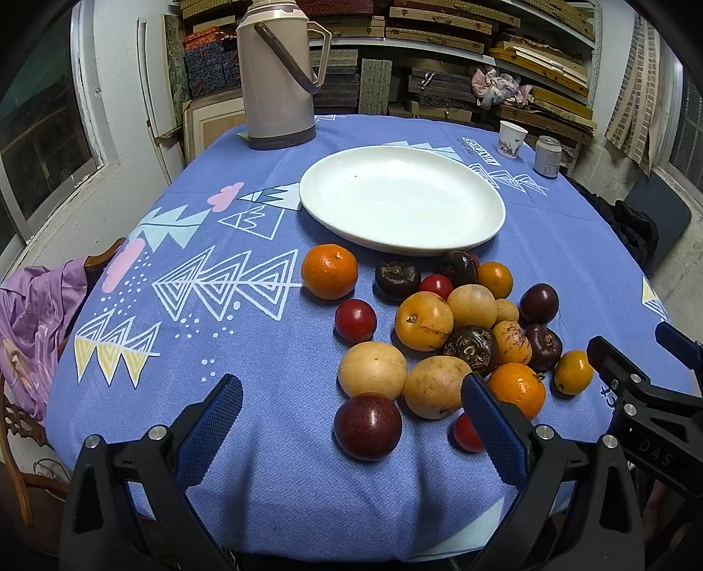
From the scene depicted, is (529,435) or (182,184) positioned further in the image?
(182,184)

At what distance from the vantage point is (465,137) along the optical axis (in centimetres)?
57.4

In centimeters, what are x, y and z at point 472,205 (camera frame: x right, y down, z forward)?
(16.1, -12.7, 32.5)

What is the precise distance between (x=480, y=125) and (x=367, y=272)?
4.974 feet

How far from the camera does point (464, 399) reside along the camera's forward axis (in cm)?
10.6

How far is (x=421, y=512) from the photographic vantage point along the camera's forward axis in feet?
0.409

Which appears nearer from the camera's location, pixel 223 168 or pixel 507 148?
pixel 223 168

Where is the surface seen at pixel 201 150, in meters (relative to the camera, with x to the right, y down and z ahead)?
(-0.892, -0.875, 1.231)

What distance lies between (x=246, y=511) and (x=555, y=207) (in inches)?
23.09

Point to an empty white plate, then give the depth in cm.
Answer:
(402, 202), 32.7 cm

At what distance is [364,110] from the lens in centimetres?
123.8

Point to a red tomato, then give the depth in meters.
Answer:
[355, 321], 0.193 meters

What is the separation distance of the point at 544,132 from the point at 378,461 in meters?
1.778

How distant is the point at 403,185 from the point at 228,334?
0.302 metres

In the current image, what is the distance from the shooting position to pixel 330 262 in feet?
0.687

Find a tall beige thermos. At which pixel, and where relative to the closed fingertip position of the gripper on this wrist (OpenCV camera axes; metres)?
(279,75), offset (-0.138, -0.460, 0.238)

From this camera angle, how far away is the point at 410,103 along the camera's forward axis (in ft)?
3.885

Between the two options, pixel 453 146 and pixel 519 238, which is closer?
pixel 519 238

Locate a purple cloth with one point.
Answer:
(31,316)

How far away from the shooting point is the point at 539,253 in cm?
28.4

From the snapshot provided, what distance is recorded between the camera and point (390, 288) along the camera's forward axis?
22.2 centimetres
